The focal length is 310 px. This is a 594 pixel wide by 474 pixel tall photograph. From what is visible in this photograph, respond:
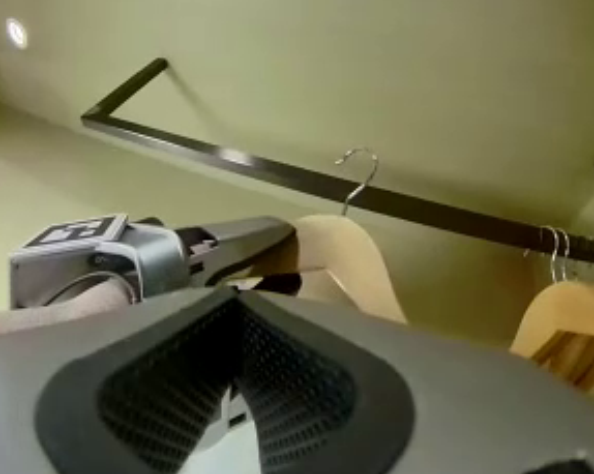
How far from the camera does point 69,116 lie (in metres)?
0.674

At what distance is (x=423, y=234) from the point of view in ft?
2.160

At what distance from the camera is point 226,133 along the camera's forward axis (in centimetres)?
57.6

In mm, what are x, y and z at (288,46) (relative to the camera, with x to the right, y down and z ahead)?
(-5, -275, 404)

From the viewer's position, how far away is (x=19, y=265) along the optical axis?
5.48 inches

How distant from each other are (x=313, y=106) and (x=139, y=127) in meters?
0.276

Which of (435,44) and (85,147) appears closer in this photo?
(435,44)

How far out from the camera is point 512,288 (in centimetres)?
60.7

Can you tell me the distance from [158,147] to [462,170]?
48.3 cm

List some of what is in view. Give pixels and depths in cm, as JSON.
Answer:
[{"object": "rail", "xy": [443, 210], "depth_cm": 33.5}]

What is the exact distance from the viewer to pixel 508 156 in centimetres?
47.1

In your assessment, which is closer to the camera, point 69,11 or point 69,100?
point 69,11

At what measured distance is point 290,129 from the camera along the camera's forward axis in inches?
20.81

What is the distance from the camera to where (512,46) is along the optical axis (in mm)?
334

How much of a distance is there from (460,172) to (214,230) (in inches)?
18.49

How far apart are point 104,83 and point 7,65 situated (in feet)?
1.416

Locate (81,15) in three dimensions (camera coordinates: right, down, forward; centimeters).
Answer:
(-41.9, -40.9, 41.4)

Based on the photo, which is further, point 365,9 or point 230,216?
point 230,216
